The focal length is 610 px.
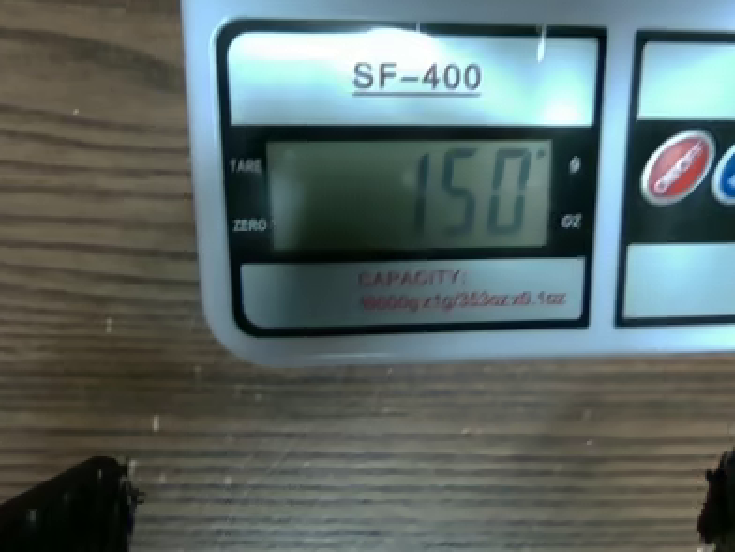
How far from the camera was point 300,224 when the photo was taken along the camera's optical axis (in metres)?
0.113

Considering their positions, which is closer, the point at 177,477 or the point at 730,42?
the point at 730,42

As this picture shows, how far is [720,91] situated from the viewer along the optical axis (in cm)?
10.7

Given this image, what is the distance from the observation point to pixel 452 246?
114mm

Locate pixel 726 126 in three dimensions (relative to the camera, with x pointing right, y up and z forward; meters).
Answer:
(0.068, 0.028, 0.109)

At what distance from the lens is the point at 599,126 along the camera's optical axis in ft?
0.356

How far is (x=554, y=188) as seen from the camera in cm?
11.1

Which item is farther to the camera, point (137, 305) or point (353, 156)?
point (137, 305)

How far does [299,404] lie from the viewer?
13.4cm

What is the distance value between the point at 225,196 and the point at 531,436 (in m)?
0.083

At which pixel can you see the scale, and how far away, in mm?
(578, 186), 111 mm

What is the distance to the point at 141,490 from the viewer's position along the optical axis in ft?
0.445

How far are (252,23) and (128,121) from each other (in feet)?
0.125

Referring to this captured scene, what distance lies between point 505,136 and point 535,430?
2.63 inches

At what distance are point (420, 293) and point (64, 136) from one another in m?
0.078

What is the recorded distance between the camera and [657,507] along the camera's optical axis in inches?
5.38

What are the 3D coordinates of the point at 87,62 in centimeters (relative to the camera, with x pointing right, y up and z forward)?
(-5.5, 4.2, 12.7)

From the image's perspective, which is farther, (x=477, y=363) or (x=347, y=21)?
(x=477, y=363)
